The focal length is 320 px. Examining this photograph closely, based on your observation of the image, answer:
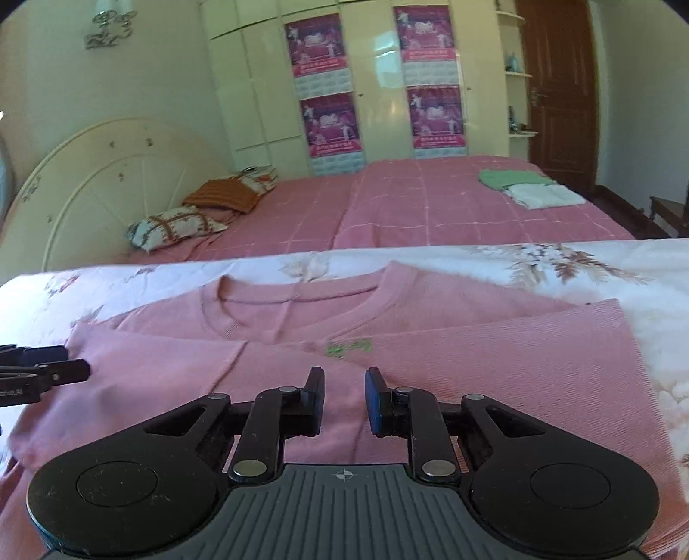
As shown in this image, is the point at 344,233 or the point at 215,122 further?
the point at 215,122

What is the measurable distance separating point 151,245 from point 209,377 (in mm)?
1111

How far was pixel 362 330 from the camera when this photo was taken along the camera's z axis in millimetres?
224

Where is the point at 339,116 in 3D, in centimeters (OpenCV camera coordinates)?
(-3.9, -125.4, 195.6)

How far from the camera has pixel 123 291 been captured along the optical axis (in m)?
0.348

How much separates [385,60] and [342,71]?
0.992ft

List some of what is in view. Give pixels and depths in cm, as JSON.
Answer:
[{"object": "pink checked cover", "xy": [430, 206], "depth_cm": 102.6}]

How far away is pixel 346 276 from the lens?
0.938 feet

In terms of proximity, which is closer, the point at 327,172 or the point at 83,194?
the point at 83,194

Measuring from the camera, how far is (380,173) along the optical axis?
1.463m

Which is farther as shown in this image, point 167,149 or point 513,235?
point 167,149

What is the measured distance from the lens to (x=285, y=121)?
6.577 feet

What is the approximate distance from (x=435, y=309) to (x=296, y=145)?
7.274 ft

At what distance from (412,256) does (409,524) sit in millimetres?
266

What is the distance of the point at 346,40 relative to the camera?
161.7cm

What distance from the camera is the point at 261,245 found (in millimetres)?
1118

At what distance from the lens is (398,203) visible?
1.089 m

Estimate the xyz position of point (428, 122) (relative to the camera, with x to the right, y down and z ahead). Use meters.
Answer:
(0.570, -1.203, 1.915)
